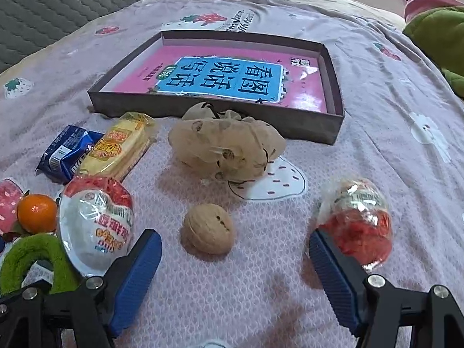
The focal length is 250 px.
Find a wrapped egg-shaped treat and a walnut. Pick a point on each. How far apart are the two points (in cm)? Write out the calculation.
Wrapped egg-shaped treat: pixel (358, 219), depth ≈ 12.9 cm
Walnut: pixel (208, 227), depth ≈ 14.4 cm
Gap across the image ≈ 8.9 cm
Depth gap = 14.4 - 12.9 = 1.5 cm
Distance = sqrt(gap across the image^2 + depth gap^2) = sqrt(8.9^2 + 1.5^2) = 9.0 cm
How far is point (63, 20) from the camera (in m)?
0.585
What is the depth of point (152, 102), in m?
0.252
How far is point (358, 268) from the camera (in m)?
0.080
